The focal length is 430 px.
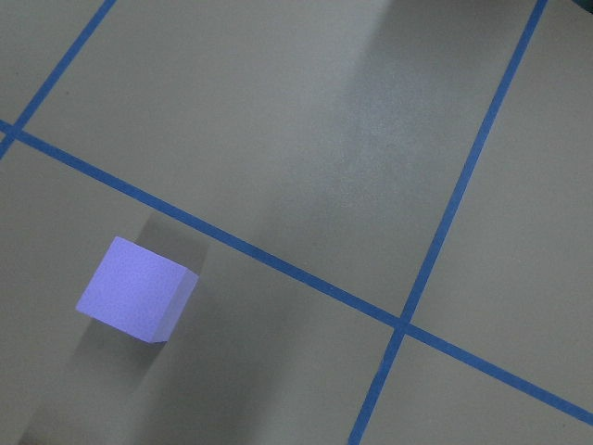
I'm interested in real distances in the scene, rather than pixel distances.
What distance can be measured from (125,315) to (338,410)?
0.193m

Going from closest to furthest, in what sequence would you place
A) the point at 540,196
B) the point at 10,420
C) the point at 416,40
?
1. the point at 10,420
2. the point at 540,196
3. the point at 416,40

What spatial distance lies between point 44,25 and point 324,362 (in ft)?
1.401

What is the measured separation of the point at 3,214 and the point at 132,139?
0.431 ft

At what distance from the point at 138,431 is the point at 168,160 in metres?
0.236

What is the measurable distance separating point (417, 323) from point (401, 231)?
0.085m

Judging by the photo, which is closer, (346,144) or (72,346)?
(72,346)

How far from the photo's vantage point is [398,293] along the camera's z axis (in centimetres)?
39.1

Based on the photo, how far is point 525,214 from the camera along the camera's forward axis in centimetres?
41.6

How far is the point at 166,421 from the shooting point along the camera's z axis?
1.158 ft

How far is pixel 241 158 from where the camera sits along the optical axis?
1.344 feet

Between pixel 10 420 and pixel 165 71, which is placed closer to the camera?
pixel 10 420

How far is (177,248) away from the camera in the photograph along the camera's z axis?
1.266 feet

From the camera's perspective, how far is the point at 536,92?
447mm

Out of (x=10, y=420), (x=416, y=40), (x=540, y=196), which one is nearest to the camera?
(x=10, y=420)

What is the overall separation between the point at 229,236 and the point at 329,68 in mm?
201

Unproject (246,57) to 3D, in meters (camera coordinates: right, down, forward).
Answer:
(-0.050, -0.167, 0.434)

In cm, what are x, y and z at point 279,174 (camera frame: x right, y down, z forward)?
(-1.6, -4.4, 40.8)

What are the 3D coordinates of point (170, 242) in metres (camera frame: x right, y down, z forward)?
(-0.114, 0.019, 0.387)

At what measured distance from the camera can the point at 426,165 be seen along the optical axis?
16.56 inches

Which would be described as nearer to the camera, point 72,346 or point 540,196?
point 72,346

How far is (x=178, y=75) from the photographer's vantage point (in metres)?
0.424

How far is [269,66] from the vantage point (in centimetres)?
43.3
